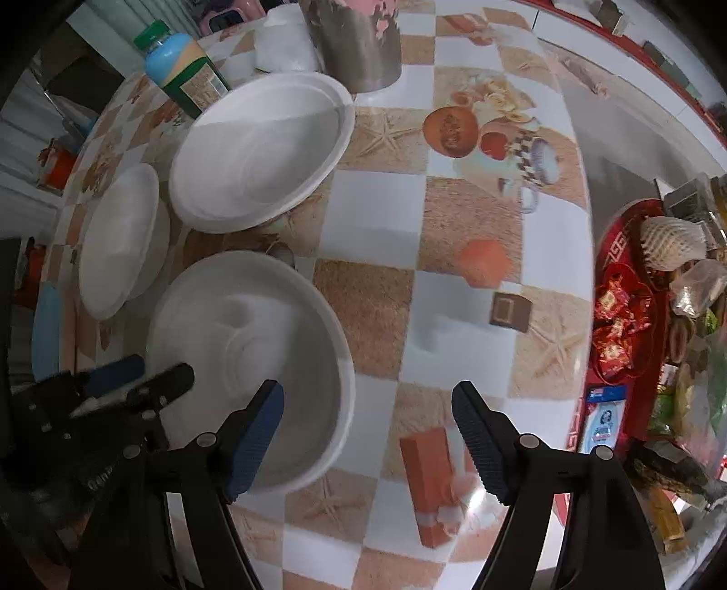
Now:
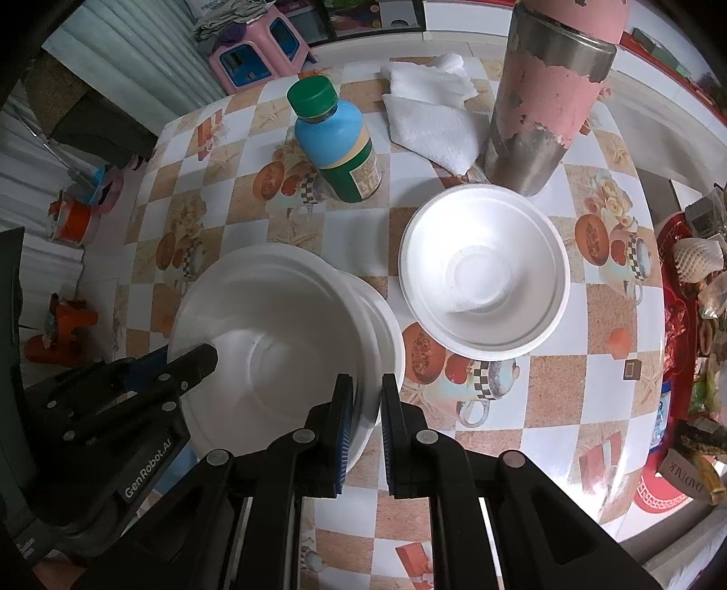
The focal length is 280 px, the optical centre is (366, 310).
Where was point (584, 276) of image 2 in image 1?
[425, 167]
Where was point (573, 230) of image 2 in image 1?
[421, 121]
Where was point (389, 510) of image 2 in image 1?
hidden
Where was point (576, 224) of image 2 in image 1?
[428, 115]
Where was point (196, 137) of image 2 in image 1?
[137, 85]
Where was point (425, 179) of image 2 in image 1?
hidden
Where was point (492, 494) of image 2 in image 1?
on the gripper
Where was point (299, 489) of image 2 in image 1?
on the gripper
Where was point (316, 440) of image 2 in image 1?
on the gripper
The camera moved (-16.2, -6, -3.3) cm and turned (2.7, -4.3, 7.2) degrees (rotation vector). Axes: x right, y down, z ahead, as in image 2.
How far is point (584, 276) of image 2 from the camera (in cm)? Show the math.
Match in image 1: (425, 167)
Lens distortion: too large to triangulate
Estimated depth ≈ 20.0 cm
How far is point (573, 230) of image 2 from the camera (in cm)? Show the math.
Match in image 1: (421, 121)
Lens distortion: too large to triangulate
Estimated depth ≈ 20.6 cm
